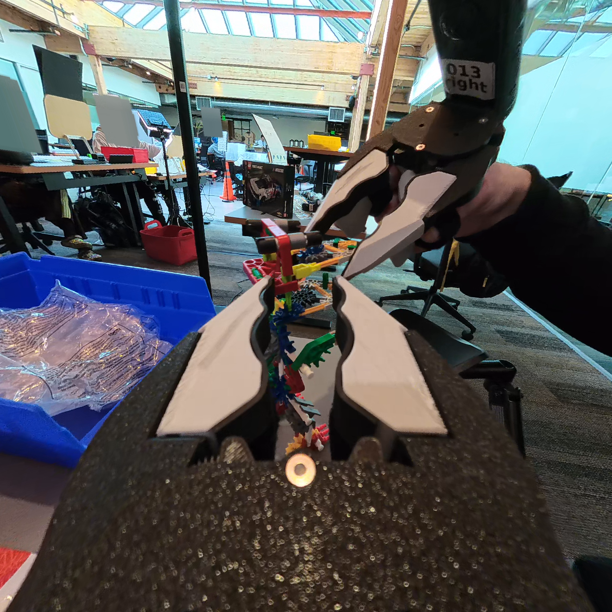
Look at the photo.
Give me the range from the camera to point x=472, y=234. I'd say 25.2 cm.
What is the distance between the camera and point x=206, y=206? Estimated at 469.9 cm.
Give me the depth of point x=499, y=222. That's 23.5 cm.
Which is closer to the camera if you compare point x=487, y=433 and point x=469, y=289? Pretty sure it's point x=487, y=433.
